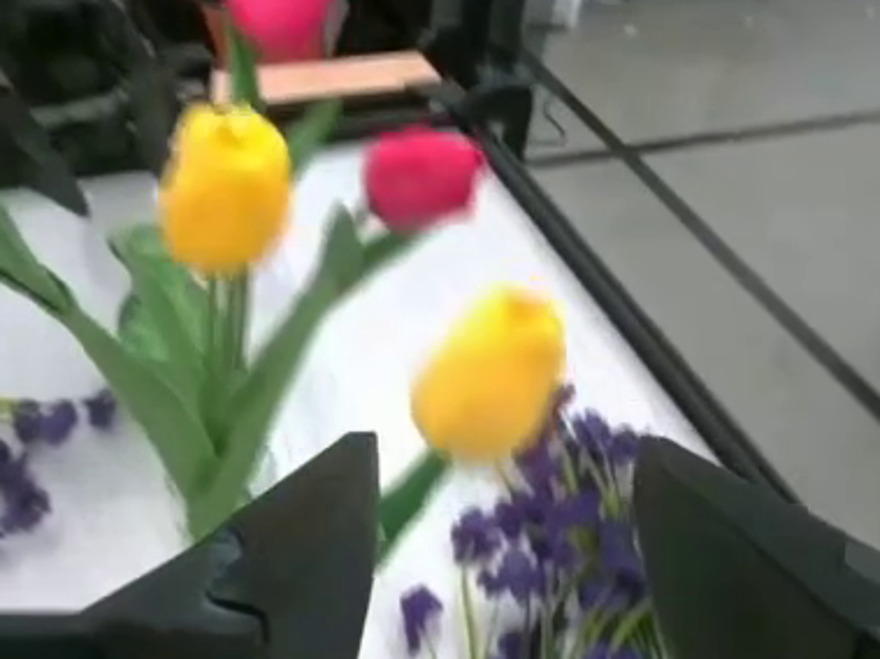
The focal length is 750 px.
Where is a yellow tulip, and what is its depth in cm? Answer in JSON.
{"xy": [228, 175], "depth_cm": 19.4}
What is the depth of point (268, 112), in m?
0.790
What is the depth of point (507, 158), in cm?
77.7
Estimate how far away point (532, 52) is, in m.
2.700
